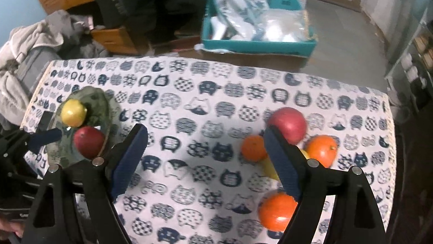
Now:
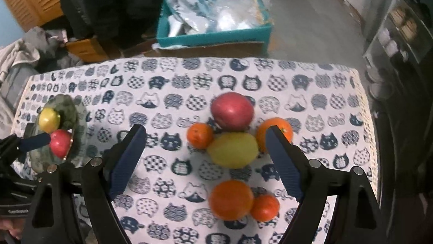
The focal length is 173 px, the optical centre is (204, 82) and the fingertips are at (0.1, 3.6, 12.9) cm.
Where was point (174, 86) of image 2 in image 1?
[227, 94]
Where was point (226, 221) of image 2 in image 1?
[270, 232]
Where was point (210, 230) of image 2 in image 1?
[254, 240]
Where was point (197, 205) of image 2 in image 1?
[244, 216]
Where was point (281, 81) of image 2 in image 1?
[328, 100]
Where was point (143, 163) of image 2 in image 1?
[191, 173]
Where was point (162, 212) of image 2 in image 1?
[207, 223]
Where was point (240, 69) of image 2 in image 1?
[294, 84]
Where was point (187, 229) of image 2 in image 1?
[231, 240]
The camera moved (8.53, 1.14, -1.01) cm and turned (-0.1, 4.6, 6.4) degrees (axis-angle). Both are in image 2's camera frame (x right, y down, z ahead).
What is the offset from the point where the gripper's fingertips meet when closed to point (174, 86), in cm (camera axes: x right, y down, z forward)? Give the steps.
In image 1: (227, 94)
Lens distortion: small
Corrected for the turn = (227, 94) rotated by (0.1, -4.6, -6.4) degrees = (214, 92)
Parallax in x = 214 - 174 = 40 px
Pixels from centre = 214 - 204 = 10 px
Depth = (focal length × move right - pixels from centre × move ahead) / parallax = (173 × 8.53 - 10 × (-1.01)) / 40 = (1475.69 - (-10.1)) / 40 = 1485.79 / 40 = 37.1 cm
Right of the camera ≈ -6.6 cm
Down from the camera ≈ 1.0 cm
Offset = (right, down, depth) - fingertips = (-6.6, 1.0, 37.1) - (0.1, 3.6, 12.9) = (-6.7, -2.6, 24.2) cm
Between the fingers? no
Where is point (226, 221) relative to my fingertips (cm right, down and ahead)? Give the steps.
In image 1: (270, 232)
Lens distortion: too large to triangulate
Depth by eye ≈ 21.1 cm
Right of the camera ≈ 3.5 cm
Down from the camera ≈ 22.6 cm
Offset = (right, down, depth) - fingertips = (3.5, 22.6, 21.1) - (0.1, 3.6, 12.9) = (3.4, 19.0, 8.2) cm
Between the fingers? no
